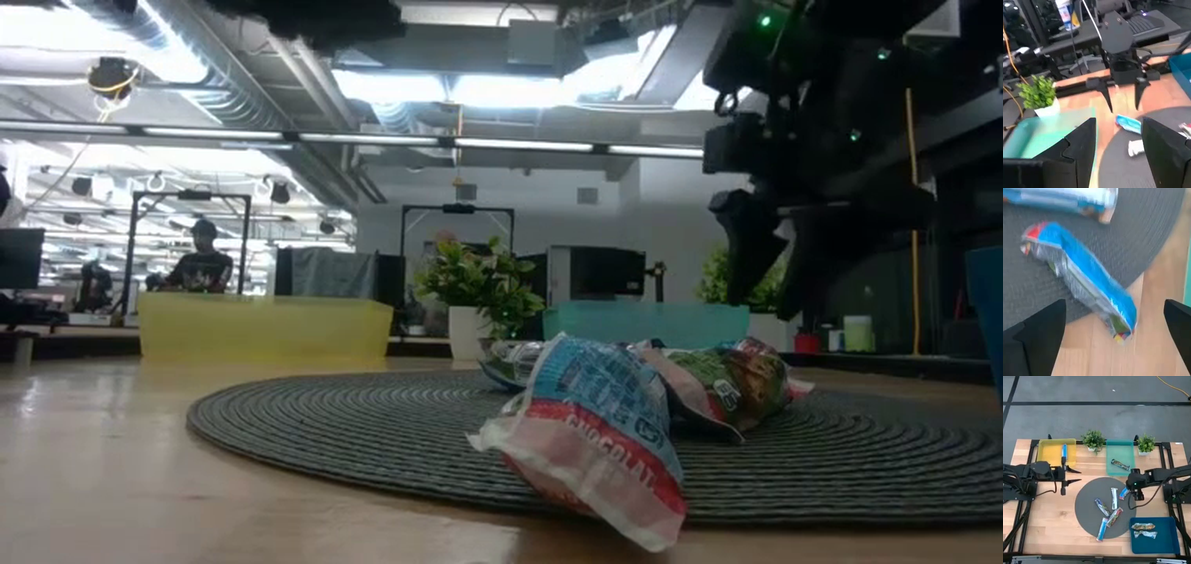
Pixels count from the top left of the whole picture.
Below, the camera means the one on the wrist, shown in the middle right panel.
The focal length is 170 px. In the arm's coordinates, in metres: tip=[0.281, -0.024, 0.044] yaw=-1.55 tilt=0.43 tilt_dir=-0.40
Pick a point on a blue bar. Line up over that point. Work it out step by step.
Blue bar: pixel (1082, 273)
Spot straight below the gripper: (1102, 305)
Offset right in the image ≈ -0.017 m
Offset up in the image ≈ 0.025 m
Image right, in the arm's axes = (cos(yaw), sin(yaw)) = (cos(-1.55), sin(-1.55)) = (0.021, -1.000)
Image up, in the arm's axes = (-sin(yaw), cos(yaw)) = (1.000, 0.021)
Move = offset right × image right + offset up × image up = -0.017 × (0.021, -1.000) + 0.025 × (1.000, 0.021) = (0.025, 0.018) m
Goal = tip + move = (0.281, -0.024) + (0.025, 0.018) = (0.306, -0.006) m
Length of the move = √(0.025² + 0.018²) = 0.031 m
Lined up already (within 0.02 m)? 0.031 ≥ 0.02, so no
